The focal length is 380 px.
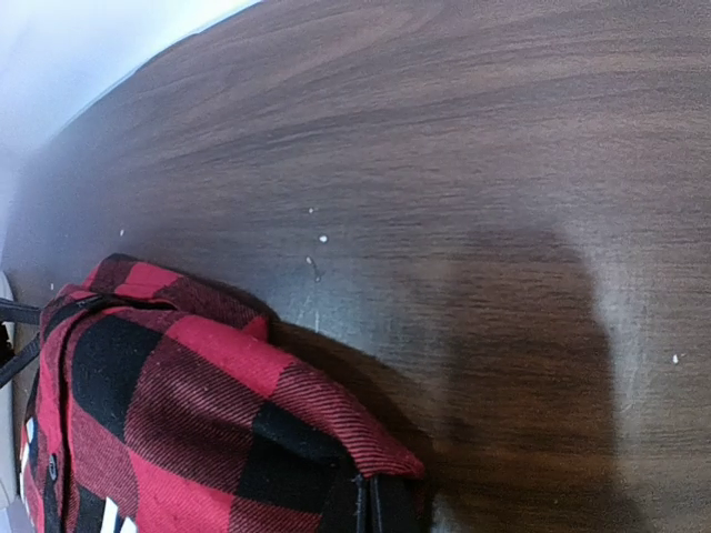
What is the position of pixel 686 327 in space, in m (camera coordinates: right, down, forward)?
(0.081, 0.016, 0.069)

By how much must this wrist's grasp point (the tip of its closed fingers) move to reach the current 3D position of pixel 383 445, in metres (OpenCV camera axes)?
(0.004, -0.011, -0.009)

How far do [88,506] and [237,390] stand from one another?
0.133 meters

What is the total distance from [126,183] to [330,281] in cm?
16.5

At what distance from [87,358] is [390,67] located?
15.3cm

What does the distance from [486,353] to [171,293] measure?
0.117 m

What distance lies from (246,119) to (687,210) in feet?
0.539

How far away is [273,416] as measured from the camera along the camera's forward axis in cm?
9.2

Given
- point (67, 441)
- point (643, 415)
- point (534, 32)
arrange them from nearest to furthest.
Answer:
point (643, 415) → point (534, 32) → point (67, 441)

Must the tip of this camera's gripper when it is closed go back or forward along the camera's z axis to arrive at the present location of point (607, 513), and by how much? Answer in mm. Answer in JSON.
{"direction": "back", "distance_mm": 24}

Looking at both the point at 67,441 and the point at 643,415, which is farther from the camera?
the point at 67,441

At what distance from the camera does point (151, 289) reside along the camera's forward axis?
5.64 inches

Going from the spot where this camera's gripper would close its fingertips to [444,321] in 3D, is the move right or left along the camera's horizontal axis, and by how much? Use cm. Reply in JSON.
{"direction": "right", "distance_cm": 2.1}

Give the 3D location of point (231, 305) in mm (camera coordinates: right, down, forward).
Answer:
(-46, 15, 129)

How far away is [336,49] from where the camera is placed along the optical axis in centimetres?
13.5

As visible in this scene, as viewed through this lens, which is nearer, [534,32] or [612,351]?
[612,351]

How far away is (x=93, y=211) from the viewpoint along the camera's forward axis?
21.5 cm

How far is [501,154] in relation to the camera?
0.099m

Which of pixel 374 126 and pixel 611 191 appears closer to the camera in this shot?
pixel 611 191

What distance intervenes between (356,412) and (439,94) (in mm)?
97

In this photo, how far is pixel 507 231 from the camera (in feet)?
0.312

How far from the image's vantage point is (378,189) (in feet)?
0.378

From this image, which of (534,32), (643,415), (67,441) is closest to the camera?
(643,415)

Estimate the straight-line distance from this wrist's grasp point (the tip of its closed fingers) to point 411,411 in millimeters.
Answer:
20

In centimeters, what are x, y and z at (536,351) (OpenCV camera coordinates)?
(4.4, 2.2, 8.7)

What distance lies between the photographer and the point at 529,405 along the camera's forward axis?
8.5 centimetres

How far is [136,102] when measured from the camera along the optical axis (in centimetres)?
21.7
